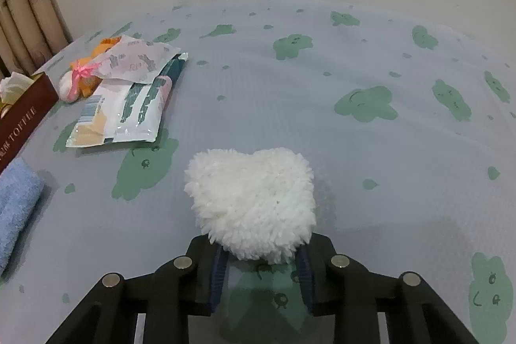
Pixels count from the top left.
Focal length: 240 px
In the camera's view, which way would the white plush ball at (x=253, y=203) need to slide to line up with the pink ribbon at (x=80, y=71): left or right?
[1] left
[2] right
1
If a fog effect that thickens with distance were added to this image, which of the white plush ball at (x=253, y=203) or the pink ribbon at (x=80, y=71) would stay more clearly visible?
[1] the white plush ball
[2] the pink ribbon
1
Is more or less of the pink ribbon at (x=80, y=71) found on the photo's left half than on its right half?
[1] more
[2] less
1
